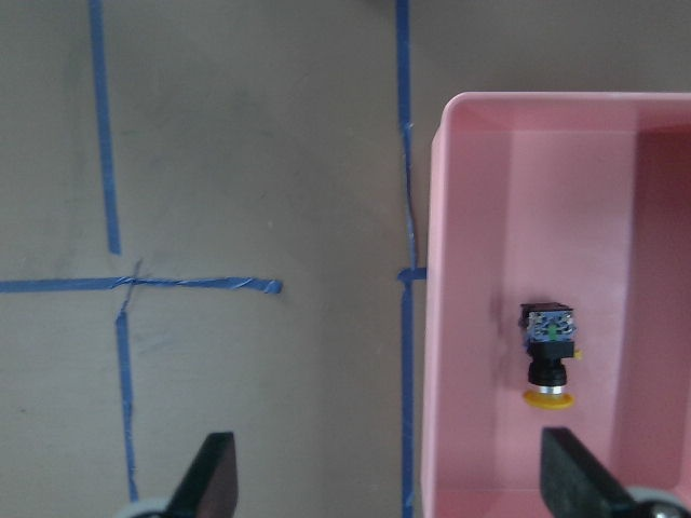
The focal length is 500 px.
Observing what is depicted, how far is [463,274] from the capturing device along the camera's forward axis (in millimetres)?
402

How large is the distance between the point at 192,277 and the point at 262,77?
0.169 m

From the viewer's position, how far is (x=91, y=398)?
425 mm

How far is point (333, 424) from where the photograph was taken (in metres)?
0.423

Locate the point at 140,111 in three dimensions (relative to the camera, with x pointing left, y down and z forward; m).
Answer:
(0.161, -0.117, 0.392)

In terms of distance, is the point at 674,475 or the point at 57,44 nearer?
the point at 57,44

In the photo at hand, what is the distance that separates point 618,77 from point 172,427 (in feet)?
1.500

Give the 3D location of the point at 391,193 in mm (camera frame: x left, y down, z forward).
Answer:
(-35, -53, 397)

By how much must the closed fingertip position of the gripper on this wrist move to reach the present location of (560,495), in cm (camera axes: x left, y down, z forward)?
(-4.4, 0.4, -2.8)

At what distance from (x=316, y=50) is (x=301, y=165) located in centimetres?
8.8

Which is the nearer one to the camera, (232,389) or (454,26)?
(454,26)

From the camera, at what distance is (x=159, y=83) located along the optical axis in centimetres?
38.9

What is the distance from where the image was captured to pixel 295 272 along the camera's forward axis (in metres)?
0.407

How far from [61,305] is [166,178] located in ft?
0.460

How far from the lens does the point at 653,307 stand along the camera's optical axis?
0.404 meters

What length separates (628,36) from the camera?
1.238ft

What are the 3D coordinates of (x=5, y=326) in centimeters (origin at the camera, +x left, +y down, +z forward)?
(28.5, 5.5, 41.8)

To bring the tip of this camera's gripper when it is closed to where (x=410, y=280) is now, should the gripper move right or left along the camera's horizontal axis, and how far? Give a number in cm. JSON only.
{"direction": "right", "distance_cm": 3.9}

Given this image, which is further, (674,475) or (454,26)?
(674,475)

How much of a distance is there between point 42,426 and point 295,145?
324mm

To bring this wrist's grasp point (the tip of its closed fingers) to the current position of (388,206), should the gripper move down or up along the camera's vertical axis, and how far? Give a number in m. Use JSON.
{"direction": "up", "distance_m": 0.101}

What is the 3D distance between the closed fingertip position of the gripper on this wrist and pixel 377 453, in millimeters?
285

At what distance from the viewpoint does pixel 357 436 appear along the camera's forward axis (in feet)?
1.389

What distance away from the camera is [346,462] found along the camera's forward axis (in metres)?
0.427

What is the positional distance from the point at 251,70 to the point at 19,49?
0.596 ft
